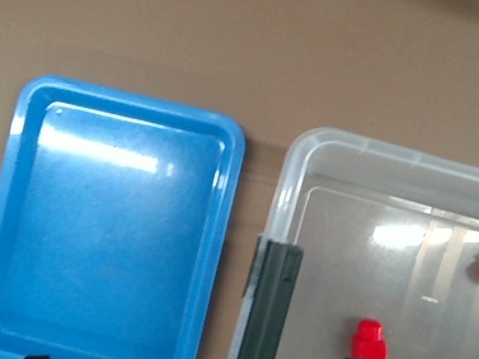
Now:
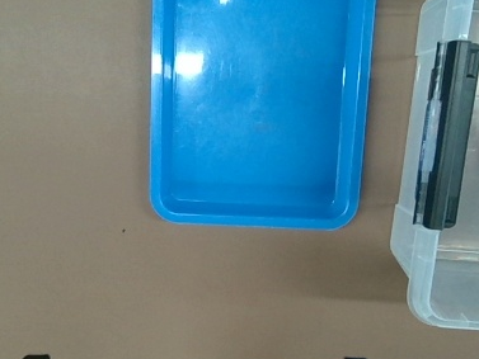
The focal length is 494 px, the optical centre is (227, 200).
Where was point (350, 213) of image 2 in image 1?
out of view
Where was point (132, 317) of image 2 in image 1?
out of view
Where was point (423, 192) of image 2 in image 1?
out of view
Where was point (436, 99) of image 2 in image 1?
[248, 296]
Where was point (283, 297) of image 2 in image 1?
out of view
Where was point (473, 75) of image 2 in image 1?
[290, 278]
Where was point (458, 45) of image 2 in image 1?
[272, 246]
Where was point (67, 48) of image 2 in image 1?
out of view
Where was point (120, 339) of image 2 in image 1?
out of view
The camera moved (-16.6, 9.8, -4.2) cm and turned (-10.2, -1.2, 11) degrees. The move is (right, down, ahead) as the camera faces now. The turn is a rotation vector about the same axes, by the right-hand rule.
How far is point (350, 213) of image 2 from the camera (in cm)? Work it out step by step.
Same point in image 1: out of view, so can't triangulate
Estimated depth ~ 62.6 cm
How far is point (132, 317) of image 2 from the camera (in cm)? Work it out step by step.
Same point in image 1: out of view, so can't triangulate
Estimated depth ~ 68.9 cm
